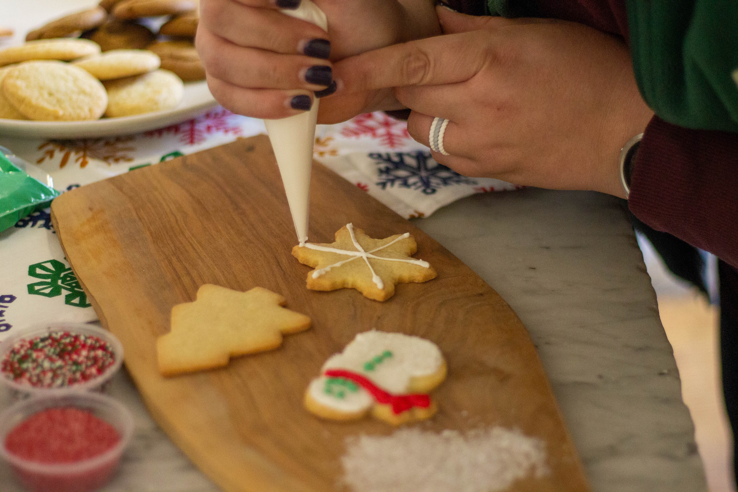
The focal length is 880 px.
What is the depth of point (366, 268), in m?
0.497
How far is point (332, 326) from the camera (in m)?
0.462
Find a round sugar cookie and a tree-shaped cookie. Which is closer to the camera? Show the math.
Round sugar cookie: pixel (119, 63), depth ≈ 66.7 cm
Tree-shaped cookie: pixel (224, 328), depth ≈ 44.5 cm
Compare the depths: 44.5 < 66.7
Closer: tree-shaped cookie
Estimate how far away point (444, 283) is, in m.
0.498
